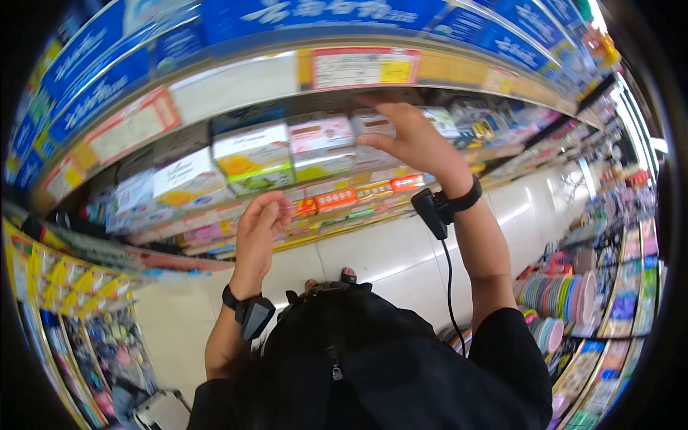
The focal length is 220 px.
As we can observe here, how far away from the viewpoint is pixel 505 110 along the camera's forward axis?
1.172ft

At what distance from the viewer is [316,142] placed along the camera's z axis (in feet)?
0.969

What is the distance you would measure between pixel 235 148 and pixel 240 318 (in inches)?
9.14

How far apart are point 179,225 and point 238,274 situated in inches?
7.63

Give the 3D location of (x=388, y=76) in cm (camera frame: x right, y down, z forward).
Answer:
(4.5, -11.6, 16.2)

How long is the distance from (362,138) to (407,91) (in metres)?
0.223

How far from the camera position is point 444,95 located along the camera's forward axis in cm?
33.7

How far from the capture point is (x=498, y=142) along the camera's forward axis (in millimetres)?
448

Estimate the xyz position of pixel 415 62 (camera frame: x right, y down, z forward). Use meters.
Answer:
(0.069, -0.131, 0.152)

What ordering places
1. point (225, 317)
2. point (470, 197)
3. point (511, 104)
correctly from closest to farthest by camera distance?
point (470, 197)
point (225, 317)
point (511, 104)

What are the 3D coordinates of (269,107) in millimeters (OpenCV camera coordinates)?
(-95, -145, 272)

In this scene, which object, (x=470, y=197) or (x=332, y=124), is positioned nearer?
(x=470, y=197)

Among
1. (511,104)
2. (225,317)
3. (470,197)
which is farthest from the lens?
(511,104)

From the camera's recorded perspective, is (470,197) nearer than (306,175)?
Yes

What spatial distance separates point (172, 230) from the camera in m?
0.352

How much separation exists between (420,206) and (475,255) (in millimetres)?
122

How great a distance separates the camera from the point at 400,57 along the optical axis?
5.76 inches

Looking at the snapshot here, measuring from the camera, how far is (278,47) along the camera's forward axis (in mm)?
117

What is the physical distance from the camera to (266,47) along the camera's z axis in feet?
0.374

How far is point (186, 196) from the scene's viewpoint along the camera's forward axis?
0.274 metres

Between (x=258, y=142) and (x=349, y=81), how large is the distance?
5.69 inches

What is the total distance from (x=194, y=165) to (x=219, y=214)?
0.151 meters

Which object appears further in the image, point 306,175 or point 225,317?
point 306,175
